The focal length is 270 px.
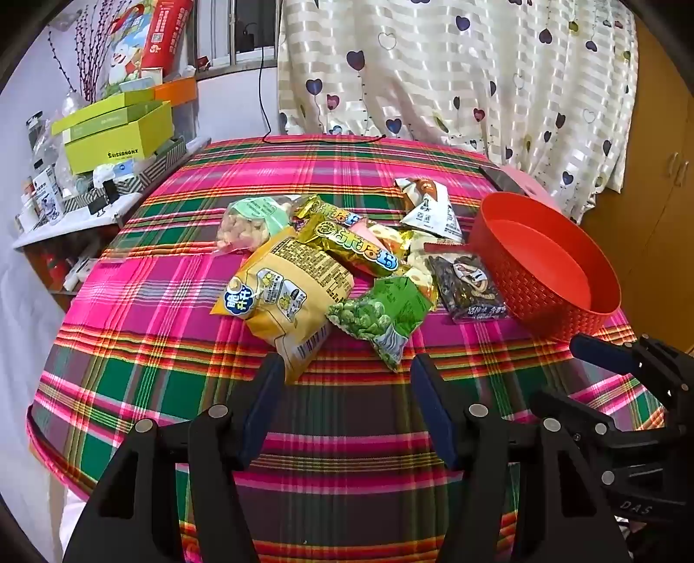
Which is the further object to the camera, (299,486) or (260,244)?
(260,244)

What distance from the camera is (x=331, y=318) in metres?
0.176

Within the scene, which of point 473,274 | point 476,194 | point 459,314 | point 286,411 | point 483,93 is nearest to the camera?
point 286,411

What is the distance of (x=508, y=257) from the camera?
0.207 m

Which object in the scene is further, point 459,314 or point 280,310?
point 459,314

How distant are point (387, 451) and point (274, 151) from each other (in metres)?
0.560

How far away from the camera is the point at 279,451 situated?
14.4cm

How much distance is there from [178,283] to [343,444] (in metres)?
0.216

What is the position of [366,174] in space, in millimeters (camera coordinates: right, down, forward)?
(36, -197, 419)

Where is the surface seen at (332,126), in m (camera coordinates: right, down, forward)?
(-0.034, -0.448, 0.628)

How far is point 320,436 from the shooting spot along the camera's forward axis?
0.153 metres

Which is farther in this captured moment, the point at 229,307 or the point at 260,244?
the point at 260,244

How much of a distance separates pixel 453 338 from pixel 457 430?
15.2cm

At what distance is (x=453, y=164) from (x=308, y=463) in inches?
23.39

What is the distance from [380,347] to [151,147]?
0.601 meters

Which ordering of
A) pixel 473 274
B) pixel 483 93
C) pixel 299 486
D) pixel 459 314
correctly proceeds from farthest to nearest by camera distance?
pixel 483 93 > pixel 473 274 > pixel 459 314 > pixel 299 486

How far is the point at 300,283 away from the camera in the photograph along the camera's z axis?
176mm

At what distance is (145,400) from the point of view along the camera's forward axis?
152mm

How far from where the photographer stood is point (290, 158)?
1.524 feet

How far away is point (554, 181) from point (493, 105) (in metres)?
0.356

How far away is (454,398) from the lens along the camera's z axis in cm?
8.1

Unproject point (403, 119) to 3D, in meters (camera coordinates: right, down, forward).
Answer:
(0.161, -0.477, 0.619)

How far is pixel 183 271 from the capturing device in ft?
0.803
